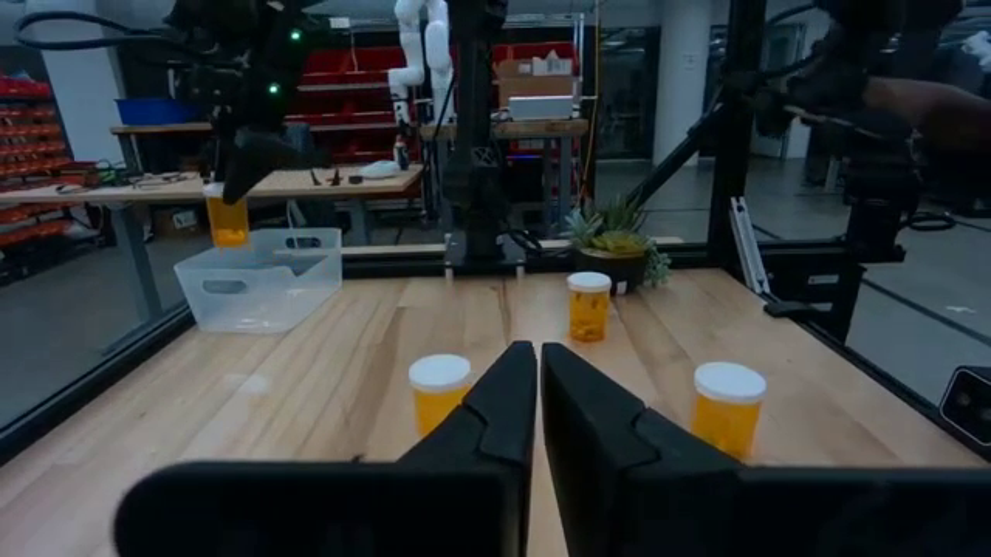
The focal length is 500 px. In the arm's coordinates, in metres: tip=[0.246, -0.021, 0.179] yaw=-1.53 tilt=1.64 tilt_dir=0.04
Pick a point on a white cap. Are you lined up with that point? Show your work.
White cap: pixel (731, 384)
Spot straight below the gripper: below the picture
Offset right in the picture ≈ 0.144 m
Offset up in the picture ≈ 0.206 m
Picture right, in the arm's axes = (cos(yaw), sin(yaw)) = (cos(-1.53), sin(-1.53)) = (0.041, -0.999)
Picture up, in the arm's axes = (-sin(yaw), cos(yaw)) = (0.999, 0.041)
Move = offset right * picture right + offset up * picture up = 0.144 * (0.041, -0.999) + 0.206 * (0.999, 0.041) = (0.212, -0.135) m
New position = tip + move = (0.246, -0.021) + (0.212, -0.135) = (0.458, -0.156) m
Distance to move = sqrt(0.212^2 + (-0.135)^2) = 0.251 m
Lined up (within 0.02 m)? 0.251 >= 0.02, so no
